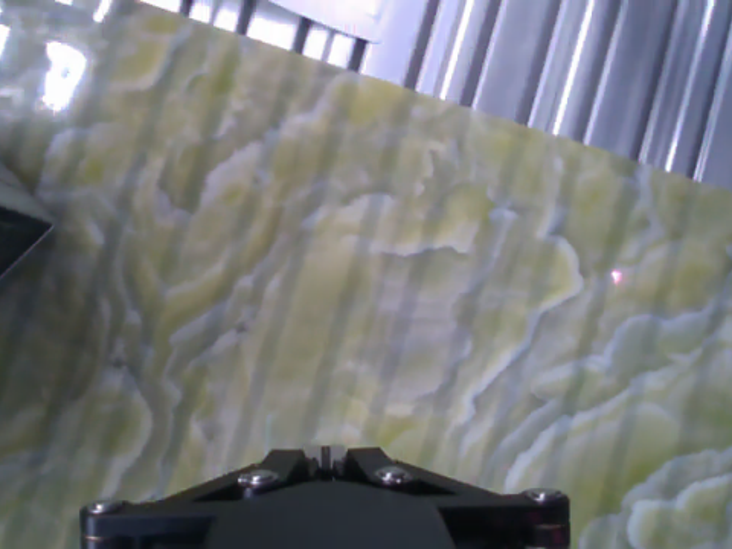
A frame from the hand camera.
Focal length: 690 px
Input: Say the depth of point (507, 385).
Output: Estimated at 18.0 in.
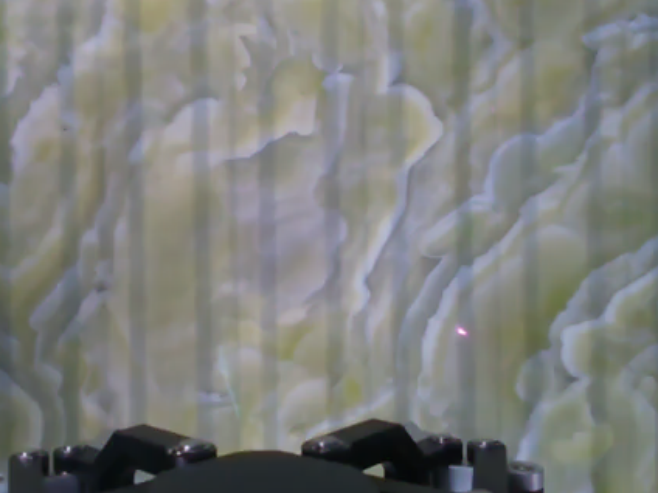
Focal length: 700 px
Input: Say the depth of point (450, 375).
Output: Estimated at 17.1 in.
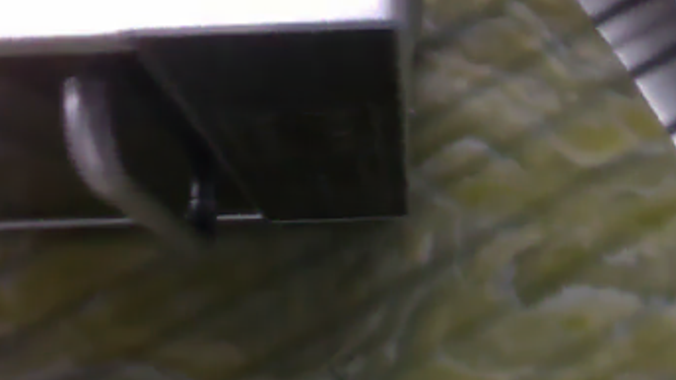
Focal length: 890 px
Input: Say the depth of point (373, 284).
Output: Estimated at 19.6 in.
